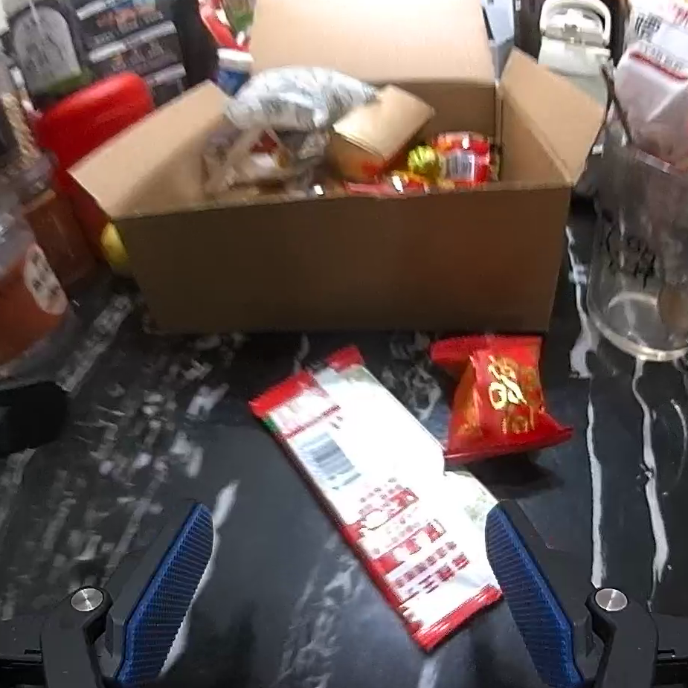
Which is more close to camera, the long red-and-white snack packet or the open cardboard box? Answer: the long red-and-white snack packet
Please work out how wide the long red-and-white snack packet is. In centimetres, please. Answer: 5.0cm
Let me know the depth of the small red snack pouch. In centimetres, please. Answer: 17.4cm
